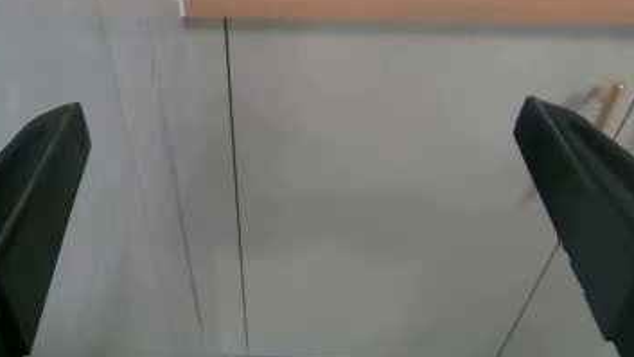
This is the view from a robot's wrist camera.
In the depth comparison of the surface at (x=334, y=295) and the surface at (x=405, y=133), the closer one is the surface at (x=405, y=133).
The depth of the surface at (x=363, y=51) is 0.481 m.
Measured from the camera, the surface at (x=317, y=271) is 0.701 m away.
A string stretched from the surface at (x=629, y=113) to the surface at (x=363, y=51) would measure 0.254 m.
The distance between the camera and the surface at (x=333, y=167) comes out to 0.575 m.
Relative to the camera, the surface at (x=345, y=320) sits at a depth of 0.783 m.
In camera coordinates, the surface at (x=629, y=113) has a depth of 0.546 m.
